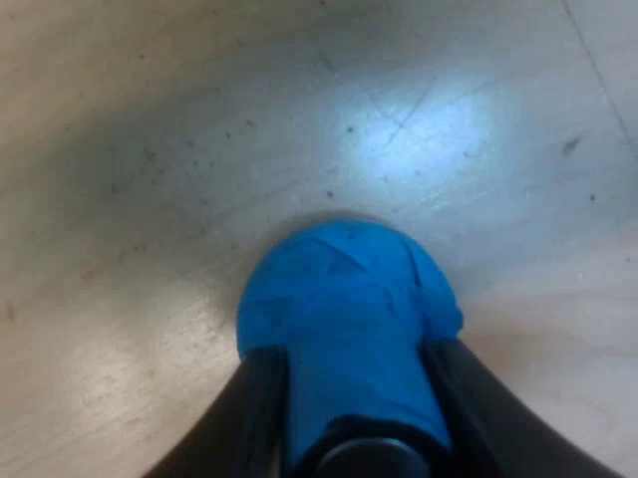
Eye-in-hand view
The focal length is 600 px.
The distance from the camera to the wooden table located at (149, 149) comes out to 13 cm.
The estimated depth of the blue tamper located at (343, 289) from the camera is 12 cm.
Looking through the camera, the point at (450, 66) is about 13 cm away.
